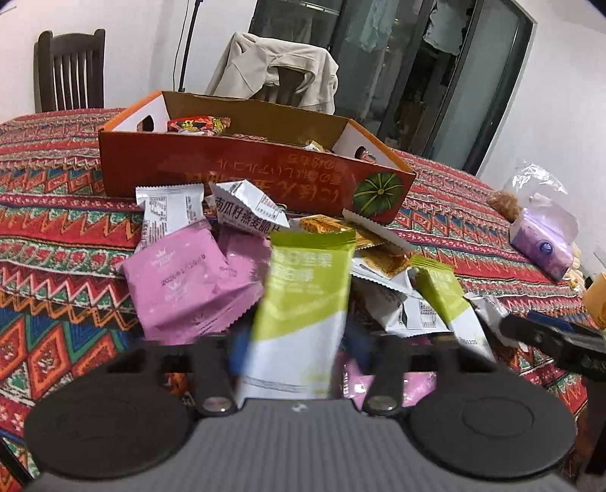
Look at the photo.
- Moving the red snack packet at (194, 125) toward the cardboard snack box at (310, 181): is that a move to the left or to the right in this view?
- Right
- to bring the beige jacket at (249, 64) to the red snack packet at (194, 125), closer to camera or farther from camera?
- Closer
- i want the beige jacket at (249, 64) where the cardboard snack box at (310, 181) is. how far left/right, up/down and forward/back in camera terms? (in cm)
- 22.2cm to the right / 70.9cm down / 69.8cm back
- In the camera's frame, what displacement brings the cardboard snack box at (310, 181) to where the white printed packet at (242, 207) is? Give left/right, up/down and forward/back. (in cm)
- 4.6cm to the left / 4.0cm down / 9.1cm back
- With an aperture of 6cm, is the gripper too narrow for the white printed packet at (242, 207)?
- No
